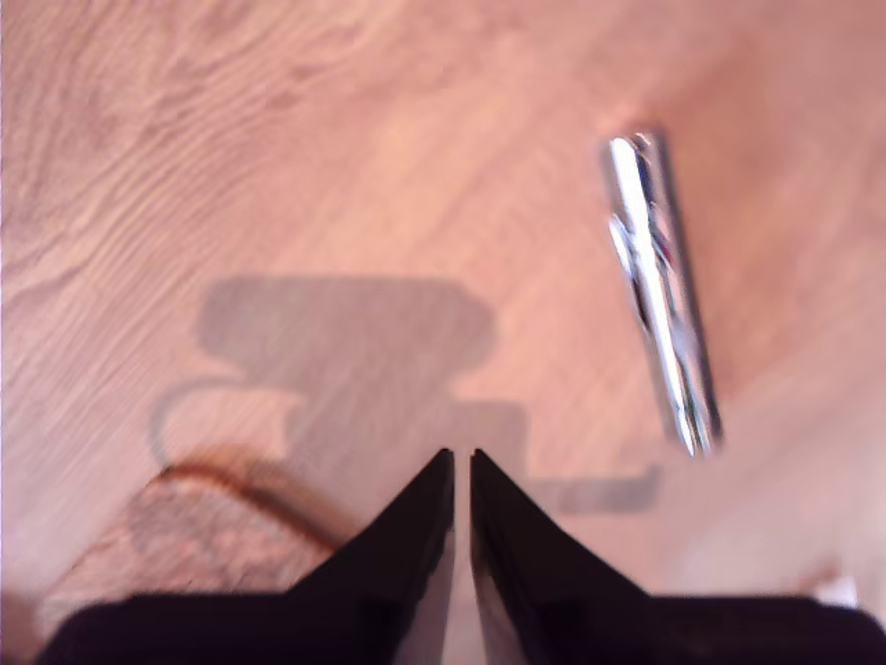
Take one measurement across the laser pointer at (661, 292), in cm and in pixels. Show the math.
Actual size ~ 2.2 cm
Edges: (633, 298), (694, 287)
Size in the image = sqrt((694 - 633)**2 + (298 - 287)**2) = 62 px
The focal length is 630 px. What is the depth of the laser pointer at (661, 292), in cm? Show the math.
Distance = focal length * actual size / size in the image = 630 * 2.2 / 62 = 22.4 cm
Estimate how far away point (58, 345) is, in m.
0.20
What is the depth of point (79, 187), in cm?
17.7
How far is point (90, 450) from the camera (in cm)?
21.2
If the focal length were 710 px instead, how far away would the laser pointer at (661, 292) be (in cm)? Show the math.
Distance = focal length * actual size / size in the image = 710 * 2.2 / 62 = 25.2 cm
